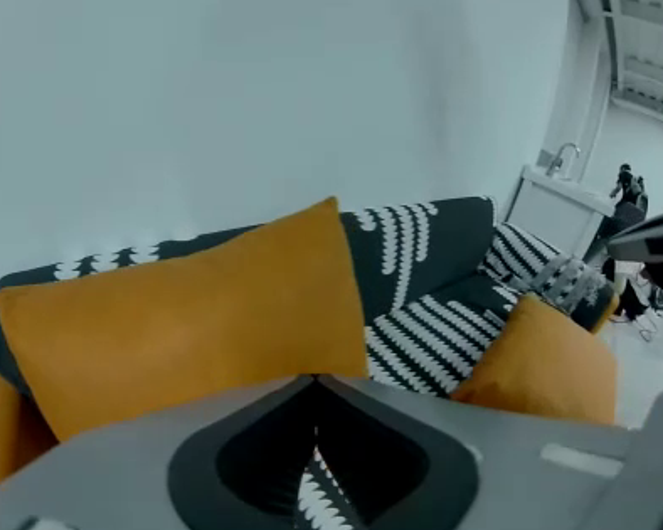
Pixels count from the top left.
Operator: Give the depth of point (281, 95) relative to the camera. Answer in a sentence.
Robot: From the viewpoint of this photo, point (281, 95) is 385 millimetres away.
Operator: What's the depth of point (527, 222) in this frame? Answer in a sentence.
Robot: From where the picture was taken, point (527, 222) is about 1216 millimetres away.
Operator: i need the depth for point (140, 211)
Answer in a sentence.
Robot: Looking through the camera, point (140, 211) is about 351 millimetres away.
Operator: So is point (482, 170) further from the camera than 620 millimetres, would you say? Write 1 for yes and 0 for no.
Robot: 1
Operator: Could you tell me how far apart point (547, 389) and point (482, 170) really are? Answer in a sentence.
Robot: The estimated distance from point (482, 170) to point (547, 389) is 812 millimetres.
